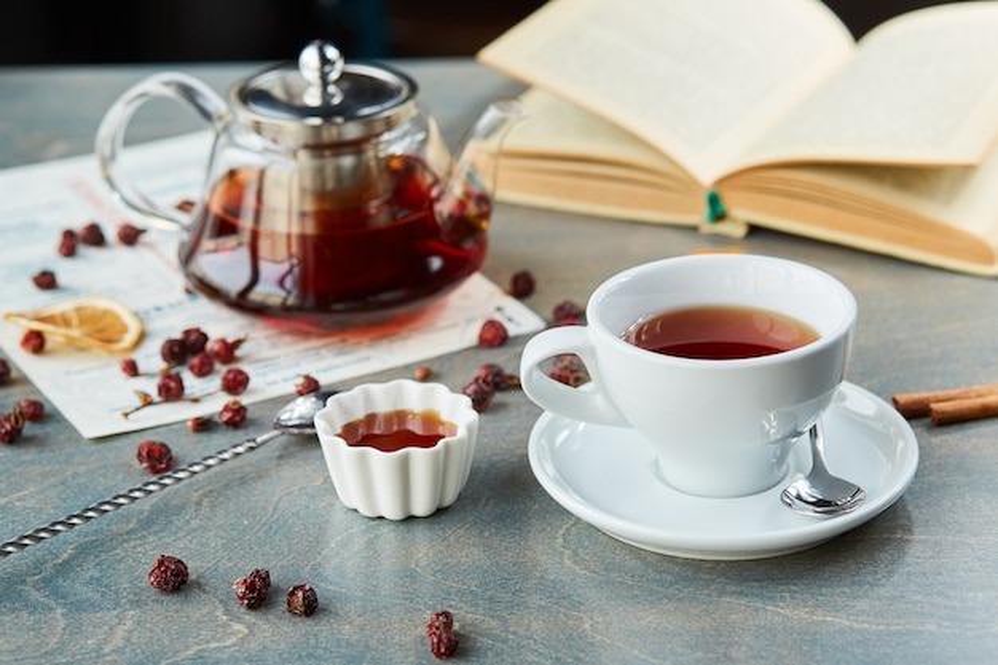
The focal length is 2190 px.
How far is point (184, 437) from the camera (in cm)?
93.5
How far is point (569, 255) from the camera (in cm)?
112.0
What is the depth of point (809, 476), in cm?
84.2
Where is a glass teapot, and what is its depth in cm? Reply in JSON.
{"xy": [322, 188], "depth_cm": 99.5}
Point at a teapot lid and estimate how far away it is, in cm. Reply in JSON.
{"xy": [324, 99], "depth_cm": 98.8}
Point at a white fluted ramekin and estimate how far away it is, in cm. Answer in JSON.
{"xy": [402, 466], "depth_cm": 84.4}
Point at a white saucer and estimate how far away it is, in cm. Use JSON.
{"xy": [721, 523], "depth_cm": 82.5}
